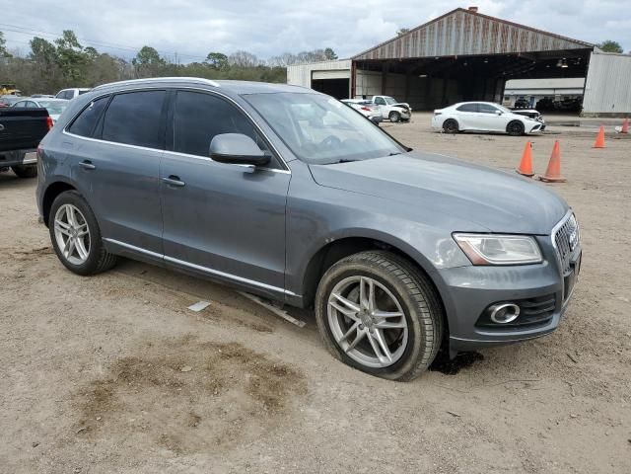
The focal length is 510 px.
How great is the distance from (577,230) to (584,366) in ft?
3.04

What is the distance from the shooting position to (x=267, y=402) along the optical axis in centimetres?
293

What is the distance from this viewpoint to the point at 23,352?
3.49 metres

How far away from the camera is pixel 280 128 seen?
11.6 feet

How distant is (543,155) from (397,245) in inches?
547

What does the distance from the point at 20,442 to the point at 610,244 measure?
19.5 ft

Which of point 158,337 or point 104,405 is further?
point 158,337

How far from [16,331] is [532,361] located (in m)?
3.68

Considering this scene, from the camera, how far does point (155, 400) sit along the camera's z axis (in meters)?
2.94

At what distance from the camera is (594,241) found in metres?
5.96

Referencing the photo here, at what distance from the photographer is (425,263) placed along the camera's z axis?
9.17ft

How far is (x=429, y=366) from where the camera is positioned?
3232 millimetres

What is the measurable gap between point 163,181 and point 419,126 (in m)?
26.8

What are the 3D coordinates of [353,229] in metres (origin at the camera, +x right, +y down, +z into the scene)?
(0.22, -0.04, 3.00)

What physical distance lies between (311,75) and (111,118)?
1929 inches

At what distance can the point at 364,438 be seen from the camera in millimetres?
2631

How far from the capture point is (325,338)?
11.0 ft

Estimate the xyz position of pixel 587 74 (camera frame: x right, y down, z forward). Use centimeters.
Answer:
(1909, -1140, 3584)

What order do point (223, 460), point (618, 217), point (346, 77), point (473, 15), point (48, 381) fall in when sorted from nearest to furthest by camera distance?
point (223, 460) < point (48, 381) < point (618, 217) < point (473, 15) < point (346, 77)

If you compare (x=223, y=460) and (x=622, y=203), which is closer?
(x=223, y=460)

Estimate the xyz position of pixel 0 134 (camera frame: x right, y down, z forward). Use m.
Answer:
(-5.42, -1.76, 8.77)

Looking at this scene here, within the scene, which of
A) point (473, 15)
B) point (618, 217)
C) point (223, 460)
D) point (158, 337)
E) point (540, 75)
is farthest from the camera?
point (540, 75)

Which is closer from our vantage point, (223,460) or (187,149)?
(223,460)
